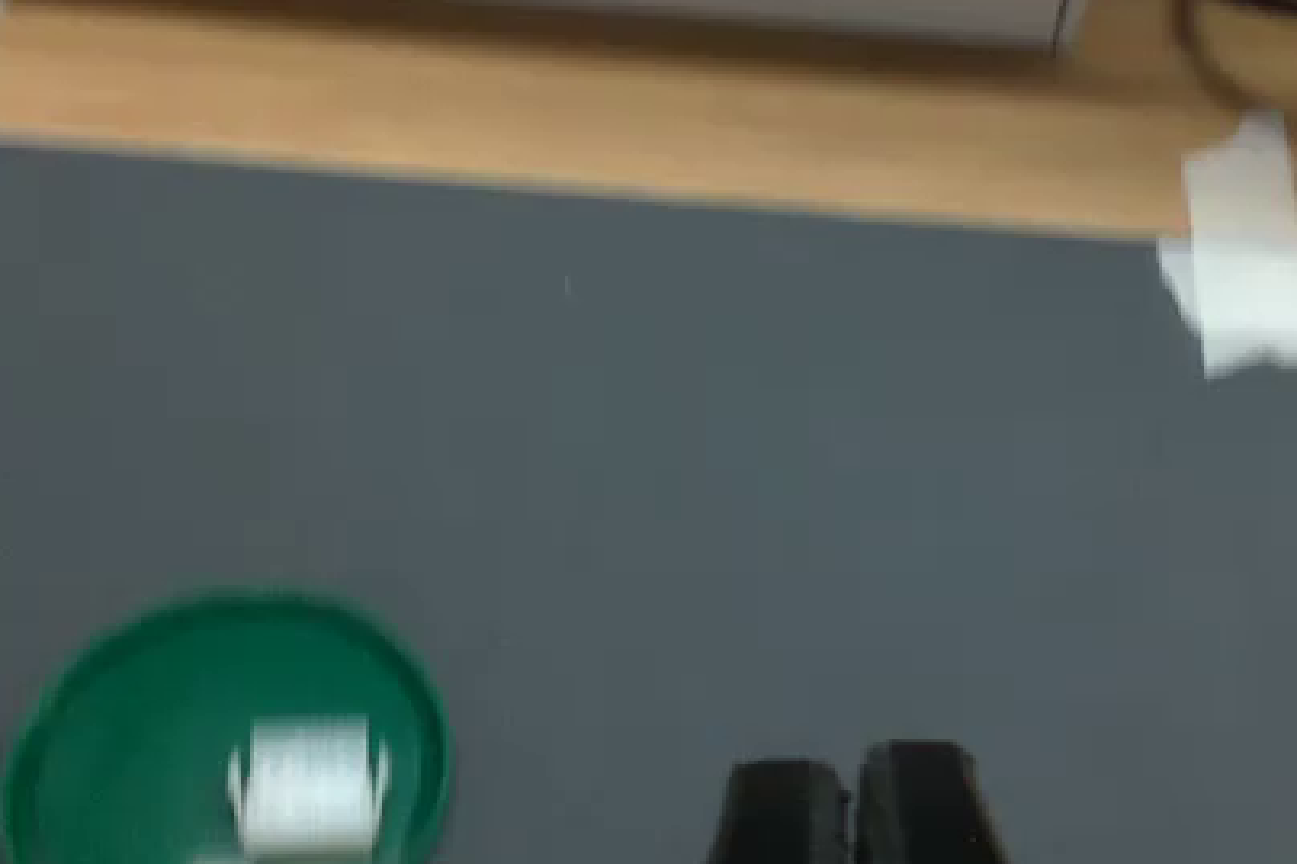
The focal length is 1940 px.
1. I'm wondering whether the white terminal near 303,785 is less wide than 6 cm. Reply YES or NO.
YES
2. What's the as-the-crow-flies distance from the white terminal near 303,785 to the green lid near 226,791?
Approximately 1.6 cm.
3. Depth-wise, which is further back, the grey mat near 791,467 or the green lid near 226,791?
I'd go with the grey mat.
